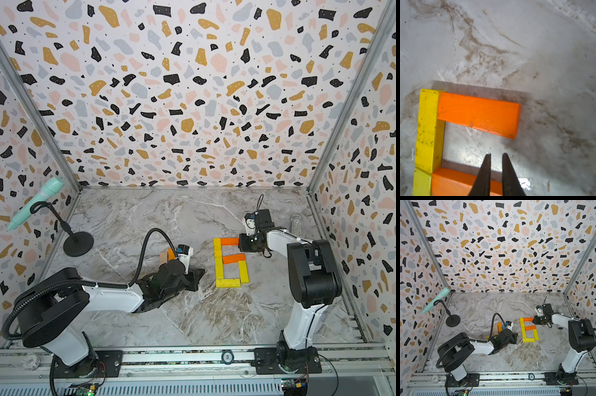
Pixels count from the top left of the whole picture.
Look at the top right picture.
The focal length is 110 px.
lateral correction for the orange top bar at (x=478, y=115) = Left
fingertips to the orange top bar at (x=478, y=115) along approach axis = 2.4 cm
